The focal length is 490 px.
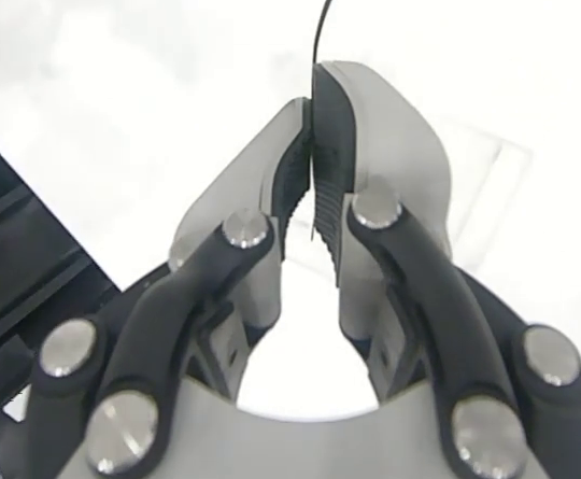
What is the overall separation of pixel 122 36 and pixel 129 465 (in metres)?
0.26

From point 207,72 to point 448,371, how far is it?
23.1cm

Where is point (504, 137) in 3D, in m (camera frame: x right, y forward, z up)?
(0.111, 0.239, 0.053)

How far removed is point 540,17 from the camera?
214mm

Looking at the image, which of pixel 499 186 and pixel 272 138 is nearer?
pixel 272 138

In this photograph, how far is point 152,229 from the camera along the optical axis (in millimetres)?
299

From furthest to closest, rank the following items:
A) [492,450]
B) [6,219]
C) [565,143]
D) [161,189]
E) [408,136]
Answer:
1. [6,219]
2. [161,189]
3. [565,143]
4. [408,136]
5. [492,450]

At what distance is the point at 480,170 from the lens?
0.812 ft

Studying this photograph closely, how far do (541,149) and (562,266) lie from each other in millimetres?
61

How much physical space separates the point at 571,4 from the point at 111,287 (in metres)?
0.65

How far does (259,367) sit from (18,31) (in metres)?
0.25

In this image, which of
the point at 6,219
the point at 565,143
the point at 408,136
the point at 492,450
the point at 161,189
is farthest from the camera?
the point at 6,219

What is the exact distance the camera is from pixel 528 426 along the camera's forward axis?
2.81 inches

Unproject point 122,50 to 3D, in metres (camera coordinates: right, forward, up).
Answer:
(-0.100, 0.267, 0.111)

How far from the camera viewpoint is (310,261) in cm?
28.4

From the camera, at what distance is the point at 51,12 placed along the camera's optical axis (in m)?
0.27

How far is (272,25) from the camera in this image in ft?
0.80

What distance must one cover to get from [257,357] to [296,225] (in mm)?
82

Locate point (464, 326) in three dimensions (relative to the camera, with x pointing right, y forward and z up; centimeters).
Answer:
(2.5, 7.4, -1.1)

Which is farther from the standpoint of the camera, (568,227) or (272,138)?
(568,227)

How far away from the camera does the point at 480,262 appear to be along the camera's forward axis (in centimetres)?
26.3

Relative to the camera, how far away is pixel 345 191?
0.303ft

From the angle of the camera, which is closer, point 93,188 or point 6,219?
point 93,188
